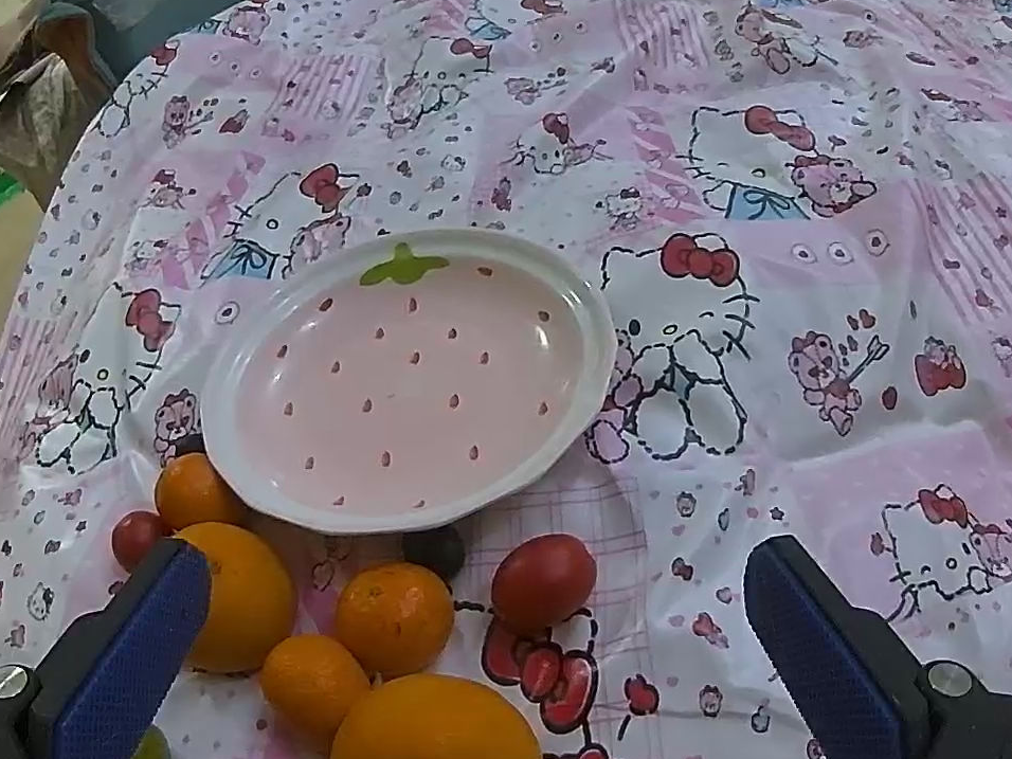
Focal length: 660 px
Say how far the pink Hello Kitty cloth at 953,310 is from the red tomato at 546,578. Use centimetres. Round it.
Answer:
That's roughly 24 centimetres.
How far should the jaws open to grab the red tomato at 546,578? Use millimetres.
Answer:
It measures about 39 millimetres.
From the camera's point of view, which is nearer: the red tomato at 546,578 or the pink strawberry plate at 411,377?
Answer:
The red tomato, by the look of it.
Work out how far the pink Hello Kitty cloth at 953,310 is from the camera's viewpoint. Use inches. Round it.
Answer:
It's about 10 inches away.
